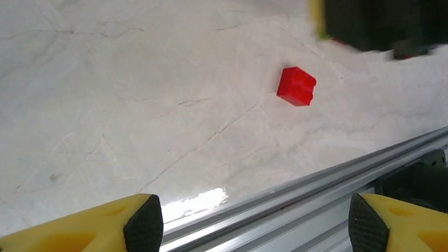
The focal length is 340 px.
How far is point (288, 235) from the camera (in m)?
0.340
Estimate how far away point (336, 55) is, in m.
0.411
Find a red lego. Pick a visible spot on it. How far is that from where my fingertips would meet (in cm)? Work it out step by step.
Where the fingertips would meet: pixel (255, 211), depth ≈ 9.3 cm
Red lego: pixel (296, 84), depth ≈ 33.9 cm
Forward = object depth − fingertip depth = 33.9 − 9.3 = 24.6 cm
Right of the fingertips ≈ 4.3 cm
Down from the fingertips ≈ -3.6 cm
Total distance = √(forward² + right² + down²) = √(24.6² + 4.3² + (-3.6)²) = 25.2 cm
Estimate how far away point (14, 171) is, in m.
0.205
